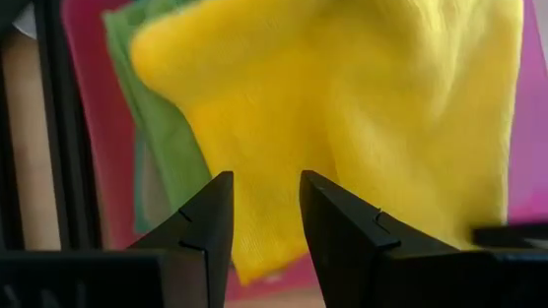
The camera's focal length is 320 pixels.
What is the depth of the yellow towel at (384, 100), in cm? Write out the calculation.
Real size ≈ 15.7 cm
Endpoints: (194, 132), (515, 79)
Apparent size = sqrt((515 - 194)^2 + (132 - 79)^2) = 325 px
Distance = focal length * real size / apparent size = 320 * 15.7 / 325 = 15.5 cm
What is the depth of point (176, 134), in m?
0.17
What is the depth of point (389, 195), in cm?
15.6
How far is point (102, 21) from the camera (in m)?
0.17
